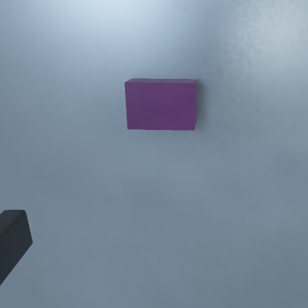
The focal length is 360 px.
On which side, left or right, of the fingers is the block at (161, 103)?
Left.
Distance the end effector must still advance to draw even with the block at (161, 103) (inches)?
2.6in.
